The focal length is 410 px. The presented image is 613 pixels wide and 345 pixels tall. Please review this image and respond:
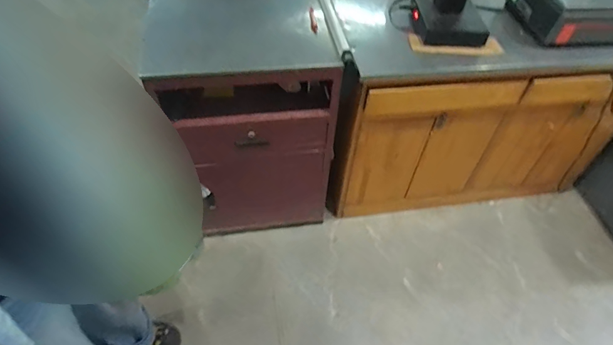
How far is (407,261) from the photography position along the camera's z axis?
1690mm

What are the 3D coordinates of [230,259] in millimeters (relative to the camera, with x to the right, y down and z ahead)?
(-310, 358, 1690)

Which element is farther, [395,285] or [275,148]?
[395,285]

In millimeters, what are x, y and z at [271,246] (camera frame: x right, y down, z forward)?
(-148, 320, 1757)

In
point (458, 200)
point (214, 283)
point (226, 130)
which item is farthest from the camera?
point (458, 200)

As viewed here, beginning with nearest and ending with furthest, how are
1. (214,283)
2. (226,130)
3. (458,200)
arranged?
(226,130) < (214,283) < (458,200)

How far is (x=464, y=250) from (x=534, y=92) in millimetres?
711

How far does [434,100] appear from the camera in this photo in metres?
1.380

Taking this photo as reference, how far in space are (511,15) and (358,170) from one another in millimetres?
821

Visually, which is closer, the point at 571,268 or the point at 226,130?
the point at 226,130

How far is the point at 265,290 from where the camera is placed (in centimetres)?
163.6

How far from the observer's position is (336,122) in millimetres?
1394

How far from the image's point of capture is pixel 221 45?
1.604 meters

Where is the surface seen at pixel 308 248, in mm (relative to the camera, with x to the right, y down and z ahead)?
(8, 325, 1748)

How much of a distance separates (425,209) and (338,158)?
57.0cm

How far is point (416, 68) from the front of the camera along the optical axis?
51.10 inches

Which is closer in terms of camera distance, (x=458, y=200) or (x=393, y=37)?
(x=393, y=37)

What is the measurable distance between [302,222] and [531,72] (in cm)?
105.9

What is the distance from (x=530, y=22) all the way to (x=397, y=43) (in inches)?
20.00

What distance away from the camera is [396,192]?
1.755 metres

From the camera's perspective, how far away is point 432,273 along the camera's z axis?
5.452ft

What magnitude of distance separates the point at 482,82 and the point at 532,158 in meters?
0.644

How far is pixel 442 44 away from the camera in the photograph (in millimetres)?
1333
